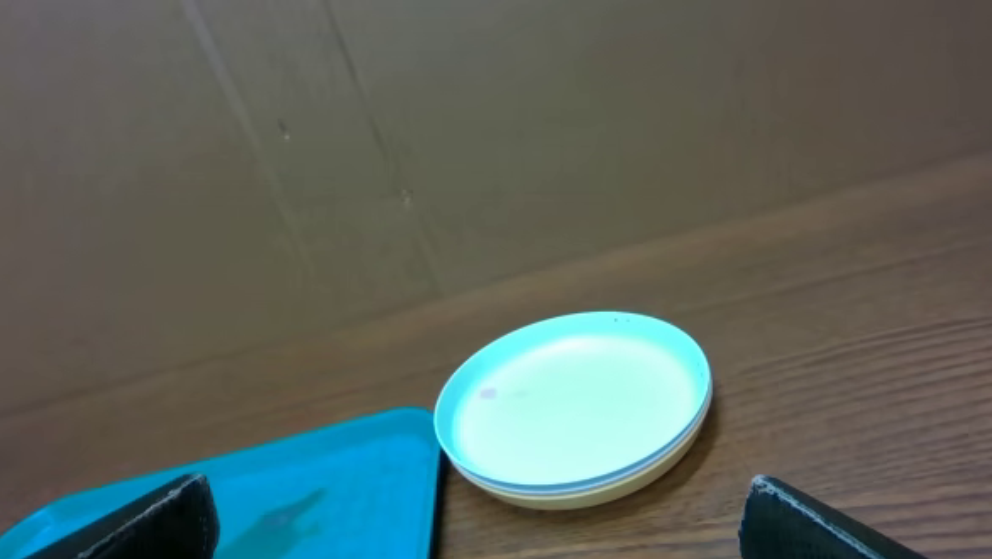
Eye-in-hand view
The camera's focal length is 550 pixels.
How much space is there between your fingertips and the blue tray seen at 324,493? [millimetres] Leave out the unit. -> 343
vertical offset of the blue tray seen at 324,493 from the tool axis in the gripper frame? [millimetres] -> 223 down
